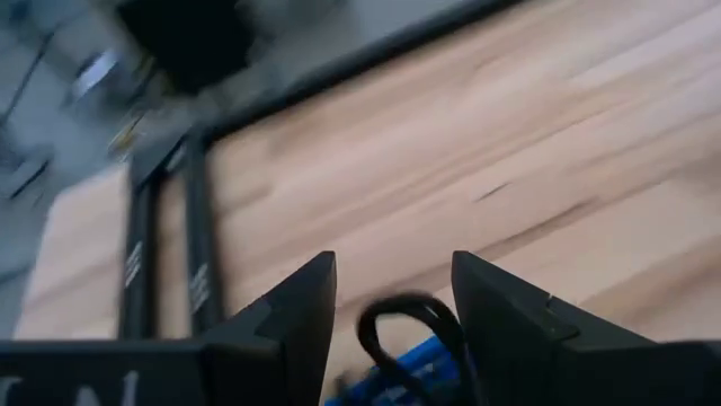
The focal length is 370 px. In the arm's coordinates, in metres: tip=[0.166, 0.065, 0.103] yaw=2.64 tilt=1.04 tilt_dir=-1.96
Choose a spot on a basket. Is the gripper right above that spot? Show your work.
Basket: at (412, 368)
Spot straight below the gripper: (417, 342)
Error right in the picture ≈ -0.003 m
Error up in the picture ≈ -0.010 m
Picture right, in the arm's axes = (cos(yaw), sin(yaw)) = (cos(2.64), sin(2.64)) = (-0.877, 0.481)
Picture up, in the arm's axes = (-sin(yaw), cos(yaw)) = (-0.481, -0.877)
Move = error right × picture right + error up × picture up = -0.003 × (-0.877, 0.481) + (-0.010) × (-0.481, -0.877) = (0.007, 0.007) m
Target = tip + move = (0.166, 0.065) + (0.007, 0.007) = (0.173, 0.072) m
Length of the move = √(0.007² + 0.007²) = 0.010 m
Lined up (within 0.02 m)? 0.010 < 0.02, so yes
